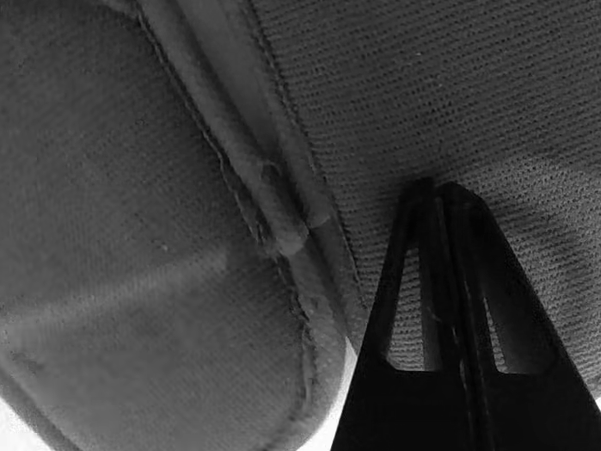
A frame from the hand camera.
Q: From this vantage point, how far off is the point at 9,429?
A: 225 millimetres.
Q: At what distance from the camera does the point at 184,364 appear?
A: 189 millimetres.
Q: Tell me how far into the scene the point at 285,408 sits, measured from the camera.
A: 191 millimetres.
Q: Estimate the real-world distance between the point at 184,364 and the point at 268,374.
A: 27 millimetres.
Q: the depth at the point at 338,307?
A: 182 millimetres.
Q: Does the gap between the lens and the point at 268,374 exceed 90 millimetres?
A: Yes.
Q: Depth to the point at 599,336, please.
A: 170 millimetres.
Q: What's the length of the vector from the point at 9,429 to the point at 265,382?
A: 103 millimetres.
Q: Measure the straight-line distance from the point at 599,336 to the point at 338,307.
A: 87 millimetres.
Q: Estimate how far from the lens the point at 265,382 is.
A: 189 millimetres.
